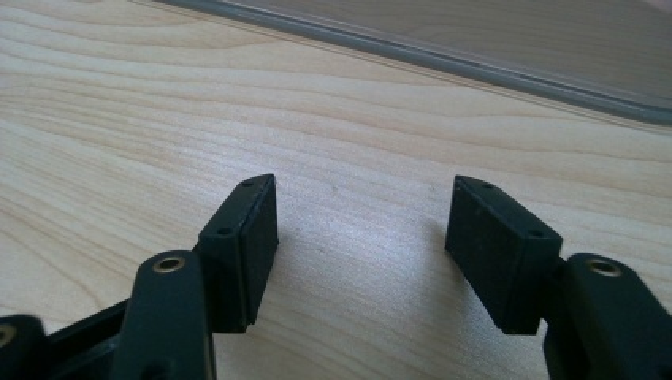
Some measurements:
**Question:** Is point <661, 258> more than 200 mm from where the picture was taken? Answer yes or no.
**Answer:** No.

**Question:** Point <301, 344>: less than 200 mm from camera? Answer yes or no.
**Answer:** Yes.

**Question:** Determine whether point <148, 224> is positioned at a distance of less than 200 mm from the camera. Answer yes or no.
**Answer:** Yes.

